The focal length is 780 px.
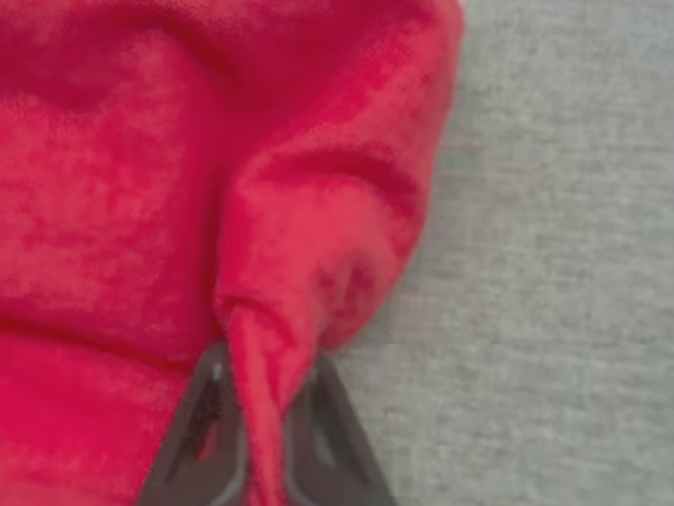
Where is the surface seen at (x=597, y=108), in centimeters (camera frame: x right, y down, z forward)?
(4.0, -2.2, 13.1)

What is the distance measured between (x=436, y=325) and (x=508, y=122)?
4.0 cm

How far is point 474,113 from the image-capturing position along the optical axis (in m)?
0.131

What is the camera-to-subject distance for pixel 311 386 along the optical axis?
0.285 feet

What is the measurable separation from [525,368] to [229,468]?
0.045 metres

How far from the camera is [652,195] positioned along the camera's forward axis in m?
0.120

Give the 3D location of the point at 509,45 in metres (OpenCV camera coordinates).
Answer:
(0.029, -0.035, 0.141)

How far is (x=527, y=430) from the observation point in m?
0.098

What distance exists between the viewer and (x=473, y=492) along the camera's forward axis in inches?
3.69

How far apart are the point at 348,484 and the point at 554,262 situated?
2.05 inches

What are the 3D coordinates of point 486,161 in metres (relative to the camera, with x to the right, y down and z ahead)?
(0.022, -0.014, 0.125)

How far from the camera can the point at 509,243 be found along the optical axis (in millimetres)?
115

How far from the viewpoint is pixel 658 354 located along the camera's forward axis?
0.104 m

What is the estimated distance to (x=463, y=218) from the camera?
0.387ft

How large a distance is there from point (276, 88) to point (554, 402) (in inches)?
2.07

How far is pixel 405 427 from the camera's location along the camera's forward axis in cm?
9.8
